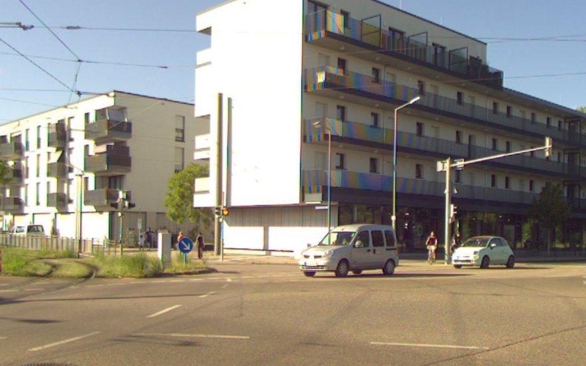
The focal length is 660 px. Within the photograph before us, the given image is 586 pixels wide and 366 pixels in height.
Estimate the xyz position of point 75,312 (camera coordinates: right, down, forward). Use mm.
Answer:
(-3535, 2019, 10555)

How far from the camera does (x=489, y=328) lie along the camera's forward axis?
910cm

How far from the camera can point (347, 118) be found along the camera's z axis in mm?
42517

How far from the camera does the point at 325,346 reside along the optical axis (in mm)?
7598

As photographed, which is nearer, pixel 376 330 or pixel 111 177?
pixel 376 330

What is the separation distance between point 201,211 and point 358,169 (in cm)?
1546

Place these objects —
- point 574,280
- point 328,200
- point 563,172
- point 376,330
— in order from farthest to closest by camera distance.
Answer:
point 563,172 → point 328,200 → point 574,280 → point 376,330

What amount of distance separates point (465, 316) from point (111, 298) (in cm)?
659

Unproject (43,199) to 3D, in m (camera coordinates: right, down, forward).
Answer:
(-25.84, 1.66, 68.12)

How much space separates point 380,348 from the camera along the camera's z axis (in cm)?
754

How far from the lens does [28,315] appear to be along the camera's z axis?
10.4 meters

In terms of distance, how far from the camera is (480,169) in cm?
5353

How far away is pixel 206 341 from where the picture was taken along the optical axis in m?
7.71

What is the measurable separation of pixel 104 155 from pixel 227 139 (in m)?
17.7

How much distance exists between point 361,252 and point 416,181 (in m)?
26.1

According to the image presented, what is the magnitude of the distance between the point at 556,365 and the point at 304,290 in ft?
21.9

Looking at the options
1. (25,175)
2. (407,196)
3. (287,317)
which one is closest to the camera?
(287,317)

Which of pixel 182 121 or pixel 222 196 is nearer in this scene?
pixel 222 196

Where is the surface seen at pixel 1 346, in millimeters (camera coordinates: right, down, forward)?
(-3263, 1763, 7243)

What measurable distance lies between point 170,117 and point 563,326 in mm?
55754

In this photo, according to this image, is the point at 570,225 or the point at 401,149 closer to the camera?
the point at 401,149

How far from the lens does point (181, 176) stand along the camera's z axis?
166 feet

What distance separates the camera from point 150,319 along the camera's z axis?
9.47 m
